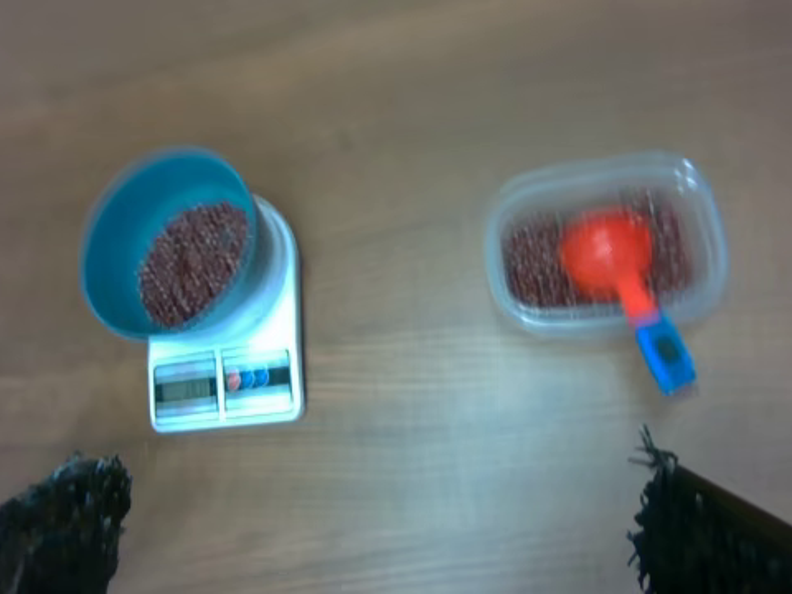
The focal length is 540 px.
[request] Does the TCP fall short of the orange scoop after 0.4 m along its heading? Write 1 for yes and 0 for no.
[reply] 0
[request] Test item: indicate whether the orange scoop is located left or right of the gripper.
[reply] right
